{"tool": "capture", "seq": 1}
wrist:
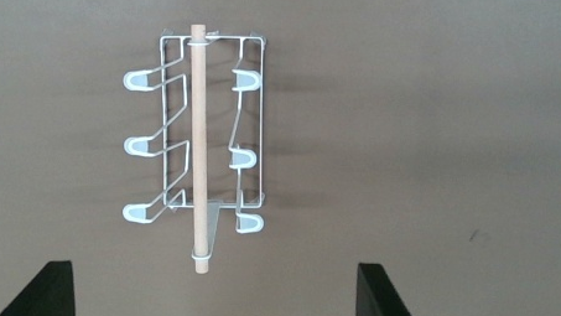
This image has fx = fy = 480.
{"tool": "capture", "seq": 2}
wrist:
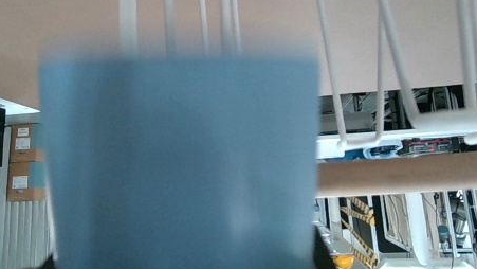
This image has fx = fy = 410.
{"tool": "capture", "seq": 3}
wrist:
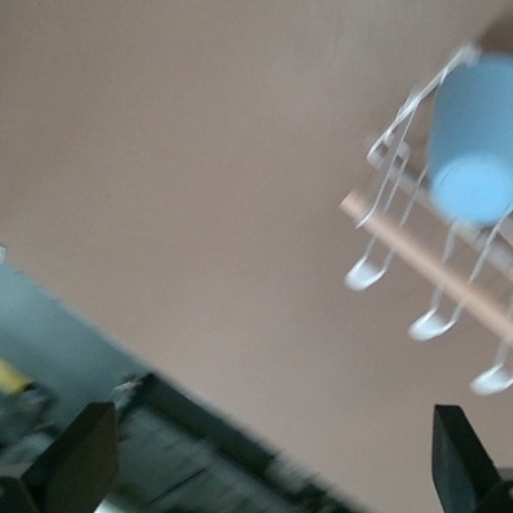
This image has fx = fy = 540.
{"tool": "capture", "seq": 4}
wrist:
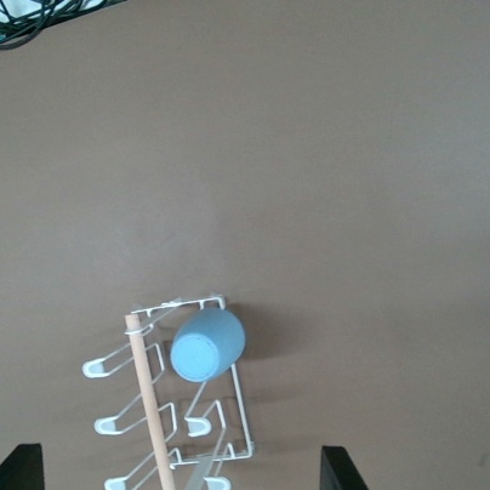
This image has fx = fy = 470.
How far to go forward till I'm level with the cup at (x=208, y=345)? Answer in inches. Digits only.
12.5
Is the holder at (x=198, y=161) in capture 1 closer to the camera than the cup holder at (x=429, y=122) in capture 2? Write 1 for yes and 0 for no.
0
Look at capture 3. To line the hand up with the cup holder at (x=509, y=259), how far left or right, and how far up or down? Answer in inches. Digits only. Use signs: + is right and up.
[+8.4, +0.1]
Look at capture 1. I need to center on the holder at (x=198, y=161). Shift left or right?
left
